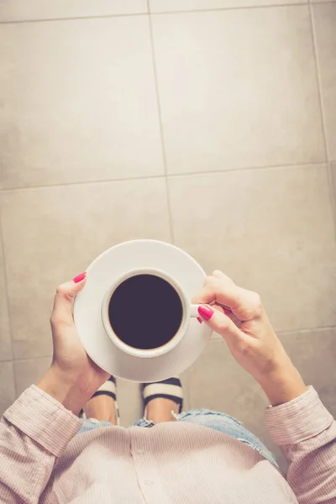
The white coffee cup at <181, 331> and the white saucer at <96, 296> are 10.4 cm apart.
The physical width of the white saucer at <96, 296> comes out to 15.8 cm.
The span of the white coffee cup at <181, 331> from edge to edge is 10.1 cm.
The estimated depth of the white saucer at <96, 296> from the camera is 84.3 cm.
